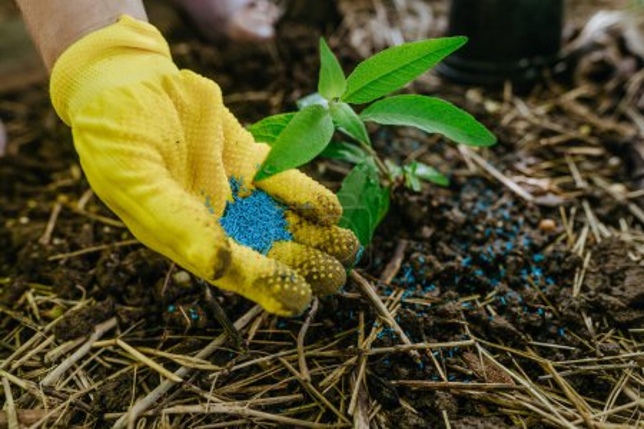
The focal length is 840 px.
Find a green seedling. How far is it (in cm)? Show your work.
Location: (351, 123)
Opposite edges: (256, 178), (465, 40)
Span in the image = sqrt((465 - 256)^2 + (178 - 40)^2) = 250 px
Actual span: about 14.1 cm
Distance from the camera = focal length * actual span / span in the image = 840 * 14.1 / 250 = 47.4 cm
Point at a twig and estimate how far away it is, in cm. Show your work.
Location: (455, 385)
Opposite edges: (391, 382), (524, 388)
Span in the image = sqrt((524 - 391)^2 + (388 - 382)^2) = 133 px
Actual span: about 7.3 cm
Distance from the camera = focal length * actual span / span in the image = 840 * 7.3 / 133 = 46.1 cm
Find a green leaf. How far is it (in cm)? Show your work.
Location: (430, 117)
Opposite edges: (371, 105), (495, 137)
Span in the image = sqrt((495 - 371)^2 + (137 - 105)^2) = 128 px
Actual span: about 7.3 cm
Distance from the camera = focal length * actual span / span in the image = 840 * 7.3 / 128 = 47.9 cm
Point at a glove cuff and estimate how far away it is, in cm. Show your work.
Location: (108, 63)
Opposite edges: (50, 93), (162, 36)
Span in the image = sqrt((162 - 50)^2 + (93 - 36)^2) = 126 px
Actual span: about 6.8 cm
Distance from the camera = focal length * actual span / span in the image = 840 * 6.8 / 126 = 45.3 cm
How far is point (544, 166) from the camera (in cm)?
61.2
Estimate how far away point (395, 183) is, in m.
0.55
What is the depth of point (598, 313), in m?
0.50
